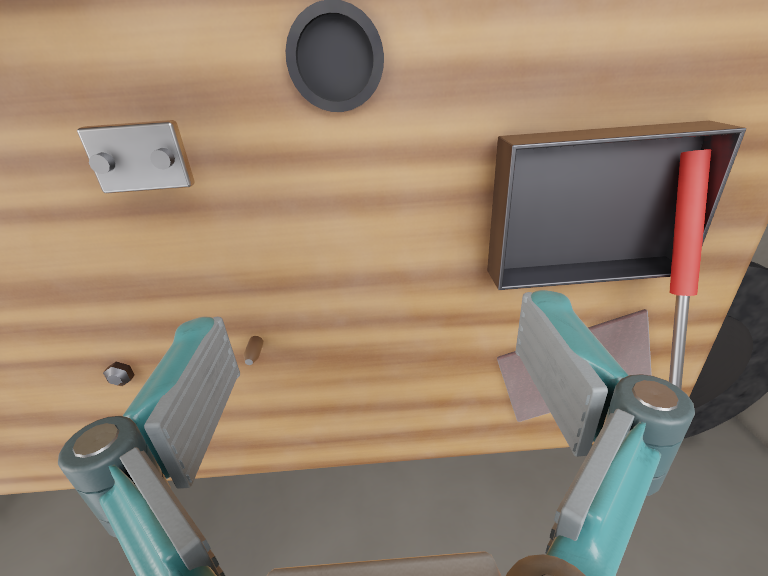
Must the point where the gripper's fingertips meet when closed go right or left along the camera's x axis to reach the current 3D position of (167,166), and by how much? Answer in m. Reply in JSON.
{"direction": "left", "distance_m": 0.112}

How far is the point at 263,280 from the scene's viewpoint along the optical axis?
12.08 inches

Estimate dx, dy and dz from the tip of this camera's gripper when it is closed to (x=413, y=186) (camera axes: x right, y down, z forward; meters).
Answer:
(0.023, -0.085, 0.140)

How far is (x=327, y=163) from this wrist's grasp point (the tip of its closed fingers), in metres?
0.165

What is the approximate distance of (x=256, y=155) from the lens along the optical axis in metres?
0.260

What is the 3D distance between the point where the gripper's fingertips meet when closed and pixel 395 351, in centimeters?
21.7

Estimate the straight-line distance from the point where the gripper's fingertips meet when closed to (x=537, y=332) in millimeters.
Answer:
51

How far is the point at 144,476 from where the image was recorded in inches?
3.14

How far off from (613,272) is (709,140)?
101mm

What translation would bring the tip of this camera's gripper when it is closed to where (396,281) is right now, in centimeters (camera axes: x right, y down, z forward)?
(1.3, -2.0, 17.8)

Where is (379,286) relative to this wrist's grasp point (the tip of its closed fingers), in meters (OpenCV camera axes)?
(-0.001, -0.016, 0.179)

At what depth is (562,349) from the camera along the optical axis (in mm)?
105

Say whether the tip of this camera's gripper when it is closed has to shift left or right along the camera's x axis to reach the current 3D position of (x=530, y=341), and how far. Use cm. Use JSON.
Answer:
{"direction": "right", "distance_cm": 4.9}

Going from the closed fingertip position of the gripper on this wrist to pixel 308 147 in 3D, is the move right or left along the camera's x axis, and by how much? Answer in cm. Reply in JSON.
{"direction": "left", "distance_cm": 4.6}

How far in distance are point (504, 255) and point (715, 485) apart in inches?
64.47

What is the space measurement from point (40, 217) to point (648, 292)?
45.7 centimetres

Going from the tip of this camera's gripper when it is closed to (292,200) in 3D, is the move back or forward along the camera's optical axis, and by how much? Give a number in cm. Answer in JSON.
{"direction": "forward", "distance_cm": 14.1}

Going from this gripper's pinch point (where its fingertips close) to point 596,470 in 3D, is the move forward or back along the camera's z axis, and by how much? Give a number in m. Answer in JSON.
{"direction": "back", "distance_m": 0.061}

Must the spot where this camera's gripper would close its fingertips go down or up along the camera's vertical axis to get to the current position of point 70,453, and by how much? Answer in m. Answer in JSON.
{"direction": "down", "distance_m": 0.020}

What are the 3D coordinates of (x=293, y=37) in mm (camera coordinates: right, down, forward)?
(-50, -138, 222)
